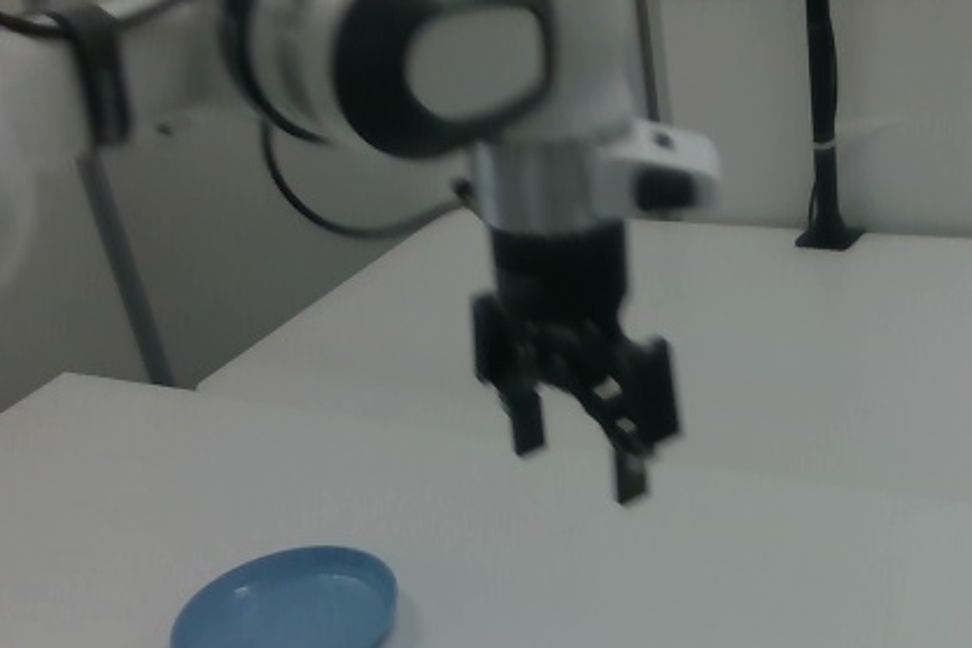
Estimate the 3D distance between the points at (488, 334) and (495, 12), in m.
0.241
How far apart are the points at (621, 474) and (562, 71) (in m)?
0.224
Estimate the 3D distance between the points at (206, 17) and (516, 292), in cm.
19.9
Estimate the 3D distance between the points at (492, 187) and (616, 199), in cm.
6.2
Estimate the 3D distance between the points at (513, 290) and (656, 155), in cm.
10.5
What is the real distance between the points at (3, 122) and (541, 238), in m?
0.288
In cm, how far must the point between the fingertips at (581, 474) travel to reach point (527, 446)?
4.4
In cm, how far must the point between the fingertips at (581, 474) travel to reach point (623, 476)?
5.4
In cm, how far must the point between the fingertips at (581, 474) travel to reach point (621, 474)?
5.5
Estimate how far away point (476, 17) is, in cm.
61.4
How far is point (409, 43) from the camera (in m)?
0.601
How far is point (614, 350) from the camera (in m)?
0.762
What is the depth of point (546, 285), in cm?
73.9
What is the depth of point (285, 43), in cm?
62.4
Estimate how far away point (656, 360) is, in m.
0.752
